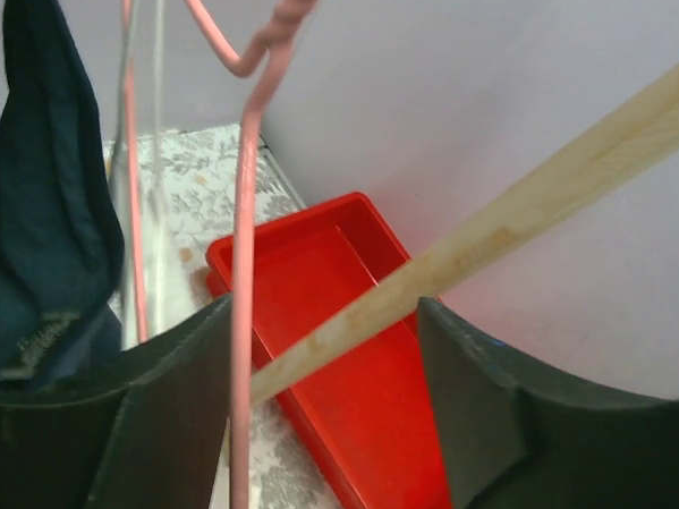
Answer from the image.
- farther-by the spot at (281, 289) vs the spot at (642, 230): 146 mm.
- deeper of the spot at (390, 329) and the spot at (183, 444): The spot at (390, 329).
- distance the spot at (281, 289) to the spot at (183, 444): 535 mm.
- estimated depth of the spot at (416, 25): 570 mm.
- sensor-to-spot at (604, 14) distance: 444 mm.
